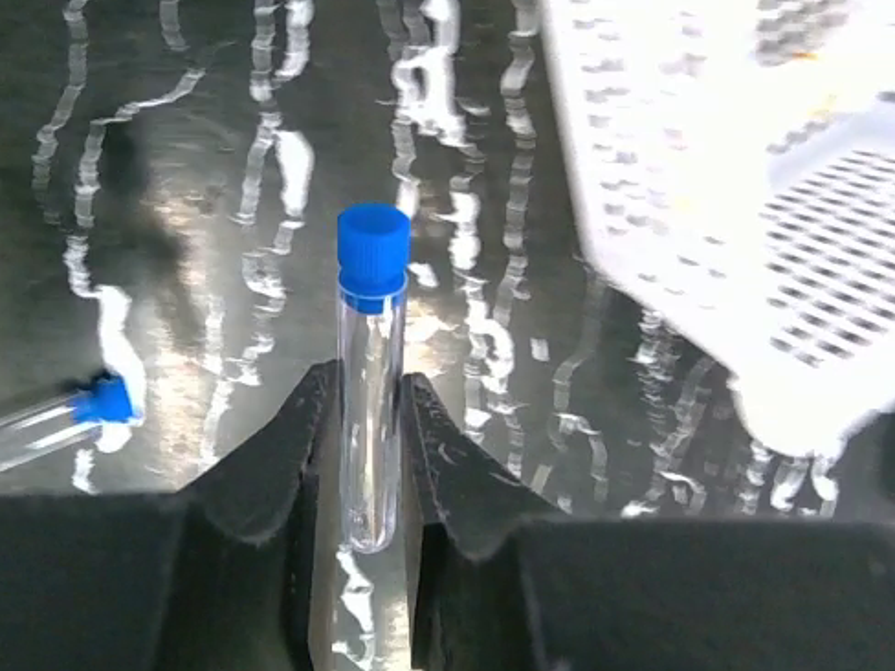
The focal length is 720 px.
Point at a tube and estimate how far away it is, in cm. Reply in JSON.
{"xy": [371, 231], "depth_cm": 11.8}
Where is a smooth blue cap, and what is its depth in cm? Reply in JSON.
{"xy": [107, 402], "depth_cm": 21.4}
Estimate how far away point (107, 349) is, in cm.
21.4
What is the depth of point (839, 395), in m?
0.228
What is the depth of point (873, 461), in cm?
46.9
